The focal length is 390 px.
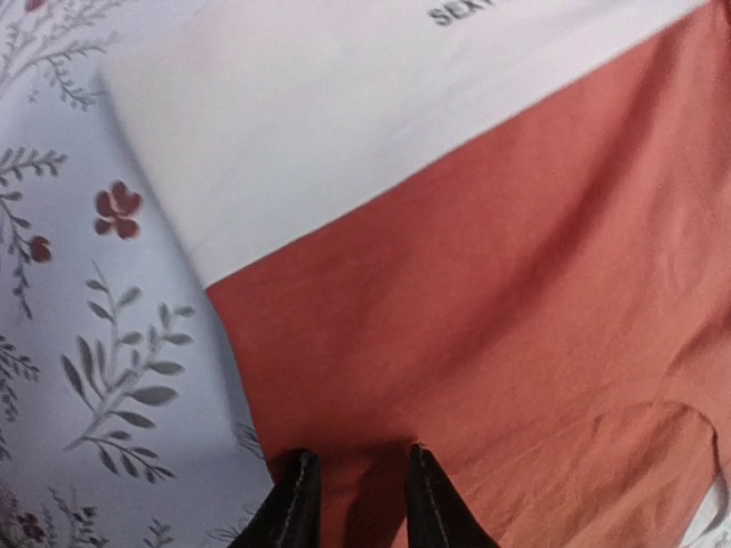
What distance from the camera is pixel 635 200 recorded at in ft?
0.33

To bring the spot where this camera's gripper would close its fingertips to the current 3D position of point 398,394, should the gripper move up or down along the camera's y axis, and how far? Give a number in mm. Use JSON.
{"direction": "up", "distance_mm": 20}

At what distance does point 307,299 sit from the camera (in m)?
0.09

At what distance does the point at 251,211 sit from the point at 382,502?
8.7cm

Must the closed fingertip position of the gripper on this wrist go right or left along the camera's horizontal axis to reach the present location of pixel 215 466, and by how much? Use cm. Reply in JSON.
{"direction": "left", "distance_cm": 4.1}

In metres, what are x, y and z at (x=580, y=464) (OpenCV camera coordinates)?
(0.069, 0.062, 0.099)

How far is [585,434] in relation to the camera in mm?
100

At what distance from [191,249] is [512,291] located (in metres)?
0.08

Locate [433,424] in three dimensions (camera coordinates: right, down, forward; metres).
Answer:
(0.019, 0.041, 0.095)

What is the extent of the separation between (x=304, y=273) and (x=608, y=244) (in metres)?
0.09

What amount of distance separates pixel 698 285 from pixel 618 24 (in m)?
0.10

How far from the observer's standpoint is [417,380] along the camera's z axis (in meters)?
0.10

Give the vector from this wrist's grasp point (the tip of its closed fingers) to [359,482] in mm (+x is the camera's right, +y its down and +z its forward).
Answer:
(-1, 6, 2)

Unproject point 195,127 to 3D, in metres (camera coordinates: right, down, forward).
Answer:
(-0.044, -0.038, 0.093)

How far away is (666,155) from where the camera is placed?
103 mm

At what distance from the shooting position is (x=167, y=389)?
0.09 metres

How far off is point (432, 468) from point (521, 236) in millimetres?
63

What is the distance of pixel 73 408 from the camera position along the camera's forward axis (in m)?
0.09

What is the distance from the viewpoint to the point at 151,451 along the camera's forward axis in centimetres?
9.2

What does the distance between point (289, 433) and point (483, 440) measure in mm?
52

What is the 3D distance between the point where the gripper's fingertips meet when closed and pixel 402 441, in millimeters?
12

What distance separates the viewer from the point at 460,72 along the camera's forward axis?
0.10 meters
